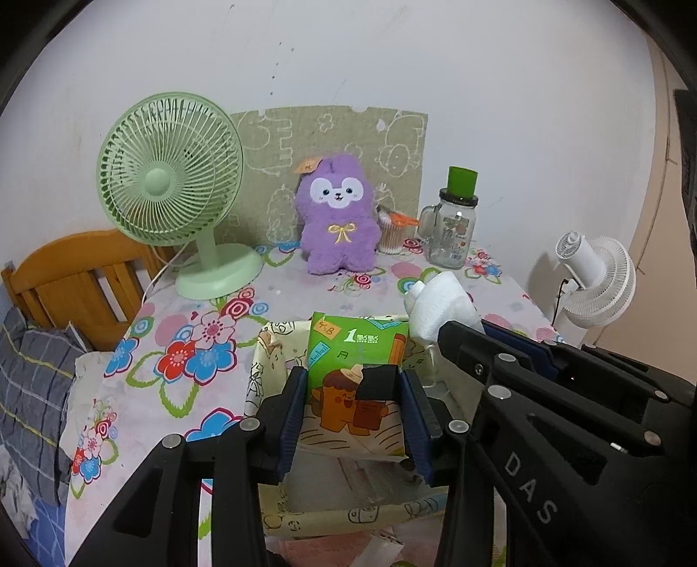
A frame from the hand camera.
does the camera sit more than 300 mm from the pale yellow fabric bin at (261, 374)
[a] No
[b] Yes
a
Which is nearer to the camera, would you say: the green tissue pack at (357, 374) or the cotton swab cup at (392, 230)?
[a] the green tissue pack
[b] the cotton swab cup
a
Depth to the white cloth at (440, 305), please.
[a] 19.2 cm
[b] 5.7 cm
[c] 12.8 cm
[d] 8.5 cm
c
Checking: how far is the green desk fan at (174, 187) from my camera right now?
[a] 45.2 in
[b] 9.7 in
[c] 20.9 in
b
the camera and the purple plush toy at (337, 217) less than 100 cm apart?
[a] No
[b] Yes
b
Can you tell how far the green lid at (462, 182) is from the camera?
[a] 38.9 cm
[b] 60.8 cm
a
